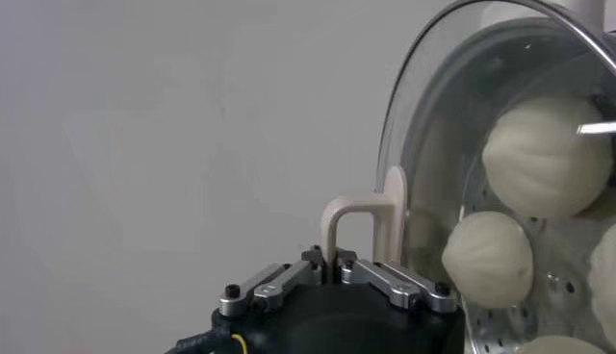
range to the spot at (205, 313) (cm) ... 55
camera range to the spot at (558, 249) (cm) ... 21
further back: the spot at (327, 188) or the spot at (535, 317) ... spot at (327, 188)
camera depth of the spot at (39, 38) (cm) ... 52
